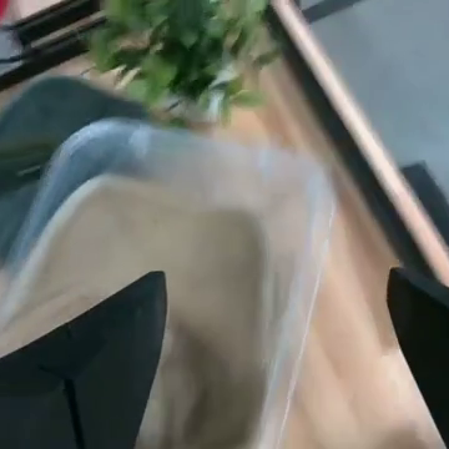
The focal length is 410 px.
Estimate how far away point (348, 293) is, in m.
0.36
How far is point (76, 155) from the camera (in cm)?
29.2
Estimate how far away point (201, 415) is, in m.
0.31
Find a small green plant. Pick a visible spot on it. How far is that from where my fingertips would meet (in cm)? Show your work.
Where the fingertips would meet: pixel (286, 292), depth: about 10.9 cm
Small green plant: pixel (181, 44), depth: about 33.1 cm
Ahead = object depth - fingertip depth = 33.1 - 10.9 = 22.2 cm
Right of the fingertips: about -6.4 cm
Down from the fingertips: about -16.5 cm
Distance = sqrt(ahead^2 + right^2 + down^2) = sqrt(22.2^2 + (-6.4)^2 + (-16.5)^2) = 28.4 cm
